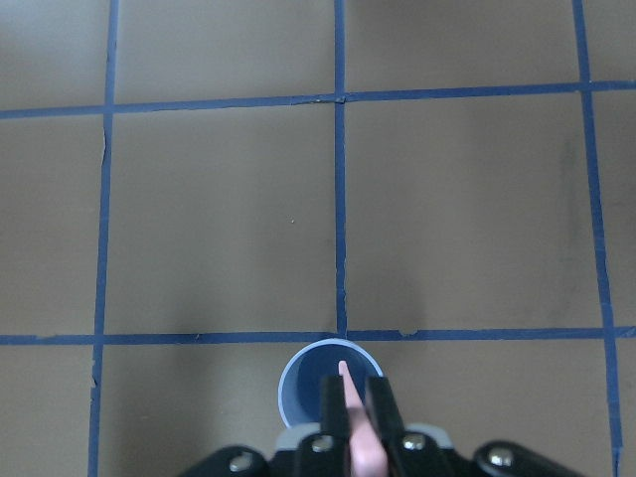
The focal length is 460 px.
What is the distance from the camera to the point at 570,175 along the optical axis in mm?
440

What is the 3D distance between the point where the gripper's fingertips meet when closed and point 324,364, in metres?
0.229

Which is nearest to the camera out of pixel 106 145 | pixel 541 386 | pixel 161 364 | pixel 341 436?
pixel 341 436

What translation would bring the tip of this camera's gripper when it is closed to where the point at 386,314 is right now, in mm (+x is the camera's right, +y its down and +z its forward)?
(50, 14, 276)

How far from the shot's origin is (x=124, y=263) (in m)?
0.462

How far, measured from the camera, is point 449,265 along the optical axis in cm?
43.8

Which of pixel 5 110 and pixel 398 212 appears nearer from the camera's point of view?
pixel 398 212

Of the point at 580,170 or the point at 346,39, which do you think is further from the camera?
the point at 346,39

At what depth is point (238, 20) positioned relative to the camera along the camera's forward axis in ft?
1.595

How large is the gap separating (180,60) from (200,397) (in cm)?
34.4

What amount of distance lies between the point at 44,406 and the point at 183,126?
1.015 feet

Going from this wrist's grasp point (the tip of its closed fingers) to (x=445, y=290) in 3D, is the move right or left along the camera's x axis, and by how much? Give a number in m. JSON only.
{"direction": "right", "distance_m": 0.106}

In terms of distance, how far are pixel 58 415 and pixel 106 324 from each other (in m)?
0.099

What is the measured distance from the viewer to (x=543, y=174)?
44.2 cm

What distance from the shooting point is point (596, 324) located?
421 mm

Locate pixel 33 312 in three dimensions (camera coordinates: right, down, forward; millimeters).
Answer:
(-288, 74, 463)

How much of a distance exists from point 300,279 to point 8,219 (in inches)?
12.27

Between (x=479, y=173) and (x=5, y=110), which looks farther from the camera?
(x=5, y=110)

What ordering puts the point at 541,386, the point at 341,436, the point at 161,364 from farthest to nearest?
1. the point at 161,364
2. the point at 541,386
3. the point at 341,436

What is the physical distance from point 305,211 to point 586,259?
0.268m

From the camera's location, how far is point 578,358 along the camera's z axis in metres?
0.419

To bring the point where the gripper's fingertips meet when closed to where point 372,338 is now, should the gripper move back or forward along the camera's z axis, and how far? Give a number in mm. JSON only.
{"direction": "forward", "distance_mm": 274}

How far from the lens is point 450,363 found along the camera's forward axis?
42.7 centimetres

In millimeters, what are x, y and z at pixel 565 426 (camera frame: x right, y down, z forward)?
(220, 169, 412)

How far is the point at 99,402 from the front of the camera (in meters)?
0.447

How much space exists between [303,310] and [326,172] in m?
0.137

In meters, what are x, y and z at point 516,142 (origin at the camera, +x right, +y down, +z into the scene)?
(0.190, -0.093, 0.448)
